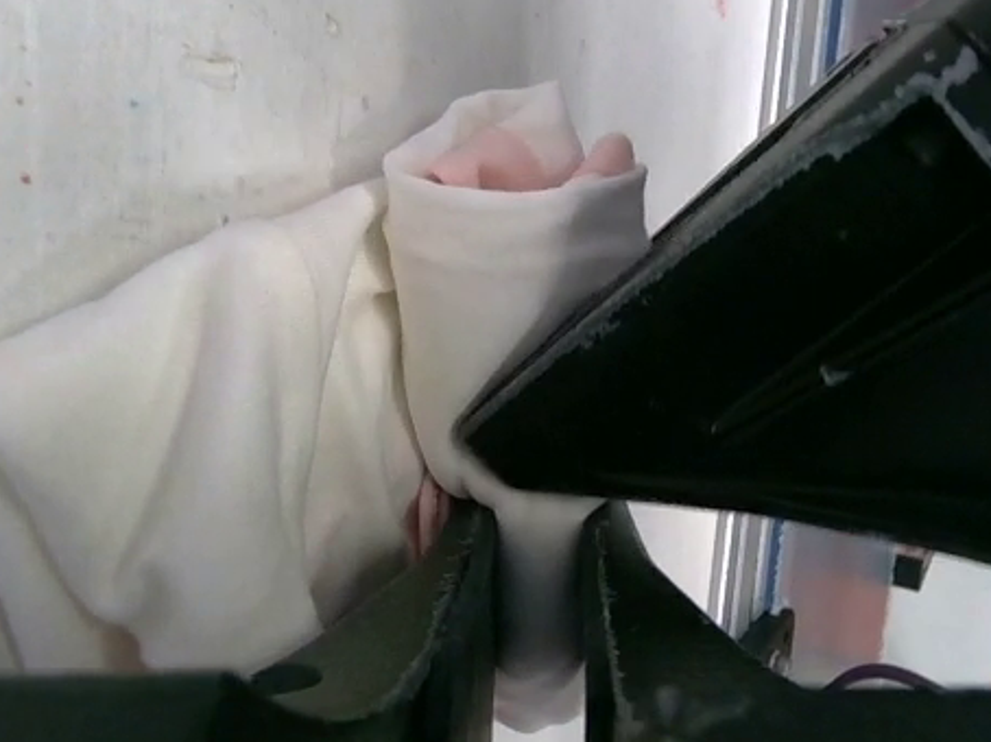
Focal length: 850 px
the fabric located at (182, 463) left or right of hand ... Left.
